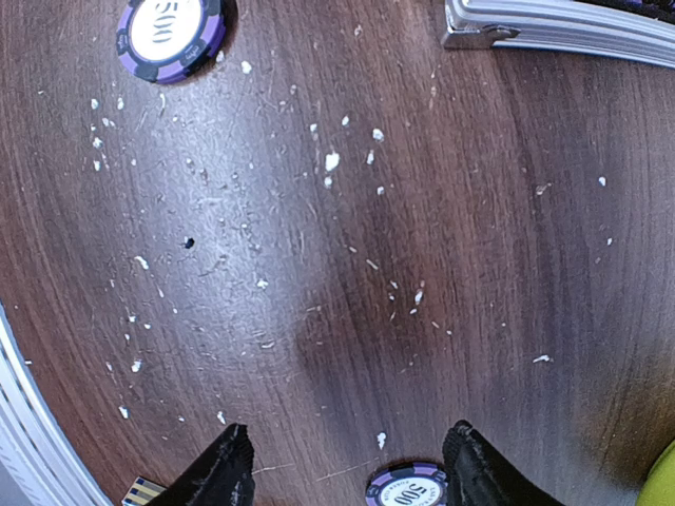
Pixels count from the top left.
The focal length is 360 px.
point x=131, y=63 z-depth (centimetres): 9.2
real distance point x=571, y=133 to point x=231, y=361 (centimetres): 14.0
point x=343, y=273 distance to camera (centimetres): 11.1
point x=567, y=308 distance from viewpoint (centimetres): 10.9
point x=231, y=361 camera range (centimetres): 12.1
measured depth of point x=571, y=133 (centimetres): 9.5
camera depth of point x=327, y=168 (centimetres): 10.3
